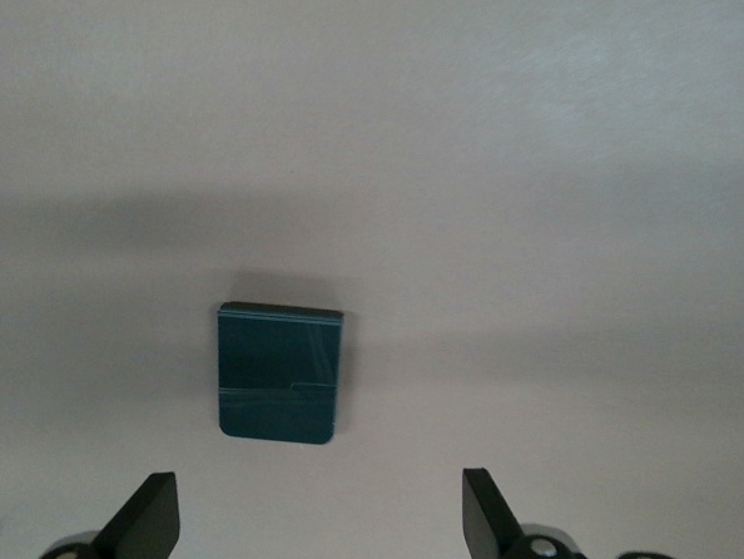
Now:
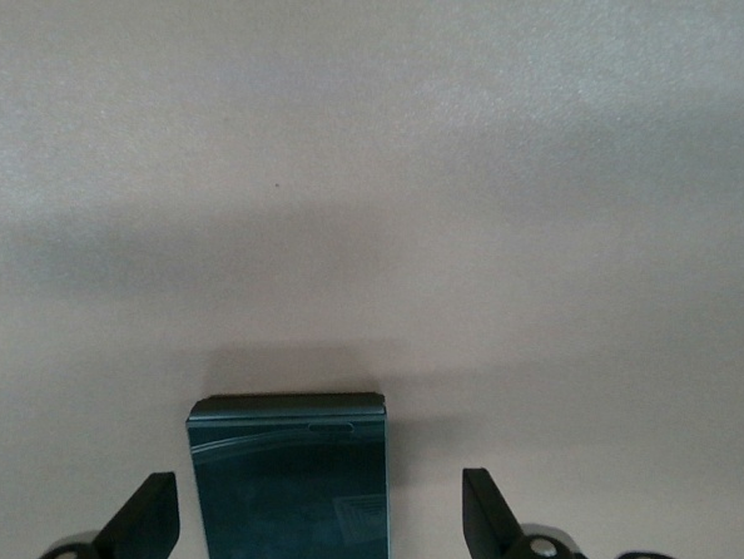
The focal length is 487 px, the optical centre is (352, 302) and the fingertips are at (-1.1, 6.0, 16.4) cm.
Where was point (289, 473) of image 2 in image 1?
[277, 354]
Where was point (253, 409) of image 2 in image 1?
[259, 311]
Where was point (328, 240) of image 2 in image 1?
[321, 211]
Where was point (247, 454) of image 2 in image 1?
[252, 338]
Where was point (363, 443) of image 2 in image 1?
[326, 338]
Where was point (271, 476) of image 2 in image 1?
[265, 355]
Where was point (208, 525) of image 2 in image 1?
[222, 383]
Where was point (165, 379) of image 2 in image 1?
[203, 287]
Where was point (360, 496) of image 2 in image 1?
[320, 375]
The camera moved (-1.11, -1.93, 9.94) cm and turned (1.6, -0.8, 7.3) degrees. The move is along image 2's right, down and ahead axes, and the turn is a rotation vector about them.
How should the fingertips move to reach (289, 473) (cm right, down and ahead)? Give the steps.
In image 1: (277, 354)
Lens distortion: small
With the camera's turn undone = (277, 354) rotated by (-1.6, 0.8, -7.3) degrees = (292, 376)
Parallax in y = 376 - 473 = -97 px
Pixels from centre = 376 - 302 = 74 px
Depth = (focal length * move down - pixels from centre * move ahead) / parallax = (487 * (-1.93) - 74 * 9.94) / (-97) = (-939.91 - 735.56) / (-97) = -1675.47 / (-97) = 17.3 cm
Right of the camera = (x - centre x) * depth / focal length = (289 - 352) * 17.3 / 487 = -2.2 cm
Down from the camera = (y - centre y) * depth / focal length = (473 - 302) * 17.3 / 487 = 6.1 cm
Offset = (right, down, depth) - fingertips = (-2.2, 6.1, 17.3) - (-1.1, 6.0, 16.4) = (-1.1, 0.1, 0.9) cm
Would closing now pinch that exact spot? maybe
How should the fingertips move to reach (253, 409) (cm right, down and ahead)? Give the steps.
In image 1: (259, 311)
Lens distortion: small
With the camera's turn undone = (259, 311) rotated by (-1.6, 0.8, -7.3) degrees = (269, 336)
Parallax in y = 336 - 409 = -73 px
Pixels from centre = 336 - 302 = 34 px
Depth = (focal length * move down - pixels from centre * move ahead) / parallax = (487 * (-1.93) - 34 * 9.94) / (-73) = (-939.91 - 337.96) / (-73) = -1277.87 / (-73) = 17.5 cm
Right of the camera = (x - centre x) * depth / focal length = (253 - 352) * 17.5 / 487 = -3.6 cm
Down from the camera = (y - centre y) * depth / focal length = (409 - 302) * 17.5 / 487 = 3.8 cm
Offset = (right, down, depth) - fingertips = (-3.6, 3.8, 17.5) - (-1.1, 6.0, 16.4) = (-2.5, -2.2, 1.1) cm
Would closing now pinch that exact spot? no
